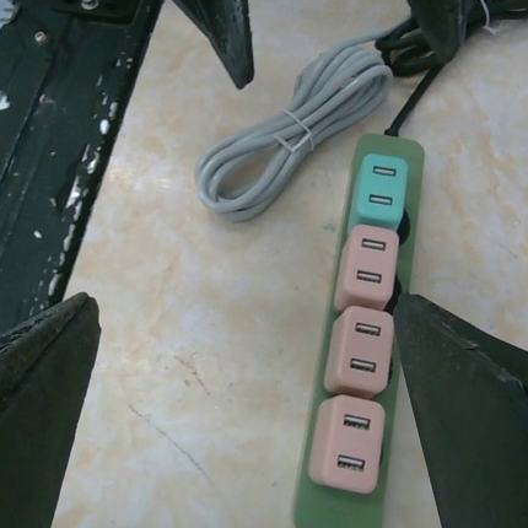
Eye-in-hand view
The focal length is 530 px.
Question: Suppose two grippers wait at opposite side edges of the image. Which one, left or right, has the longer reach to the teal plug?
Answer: Left.

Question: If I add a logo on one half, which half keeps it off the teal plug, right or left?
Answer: Left.

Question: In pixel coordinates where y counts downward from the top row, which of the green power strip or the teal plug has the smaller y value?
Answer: The teal plug.

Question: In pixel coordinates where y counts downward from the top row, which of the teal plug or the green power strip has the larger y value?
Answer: The green power strip.

